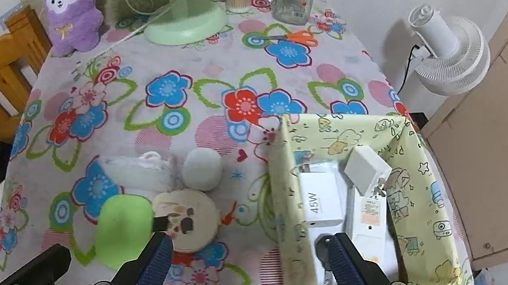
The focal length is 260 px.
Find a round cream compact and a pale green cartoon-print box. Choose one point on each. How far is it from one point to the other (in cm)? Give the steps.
Round cream compact: at (193, 215), depth ≈ 27.6 cm
Pale green cartoon-print box: at (308, 138), depth ≈ 25.2 cm
Offset in the image plane ≈ 14.7 cm
Depth offset = 27.6 - 25.2 = 2.4 cm
Total distance = √(offset in the image plane² + depth offset²) = √(14.7² + 2.4²) = 14.9 cm
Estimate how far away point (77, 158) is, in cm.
31.0
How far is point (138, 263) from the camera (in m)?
0.088
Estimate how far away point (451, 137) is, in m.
1.055
